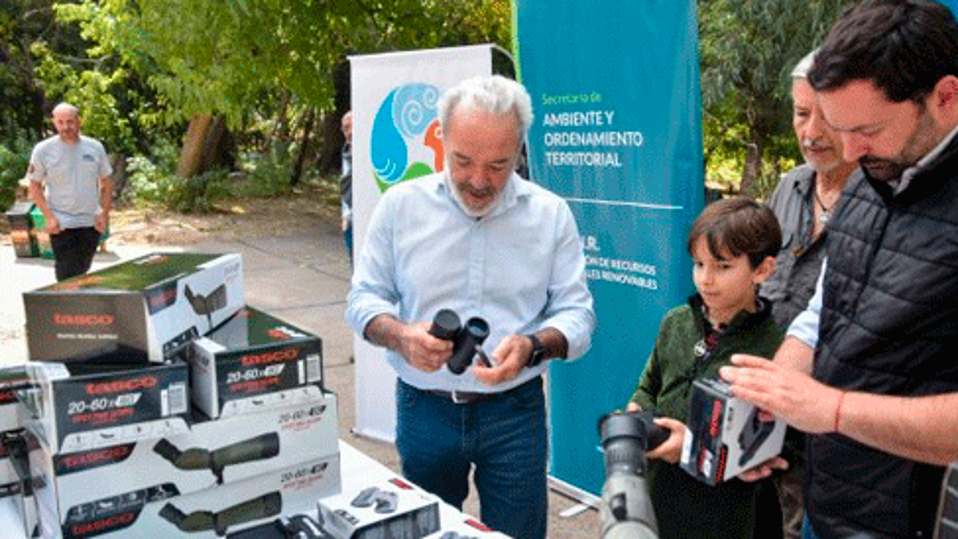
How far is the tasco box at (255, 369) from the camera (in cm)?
186.4
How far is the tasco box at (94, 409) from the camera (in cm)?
168.8
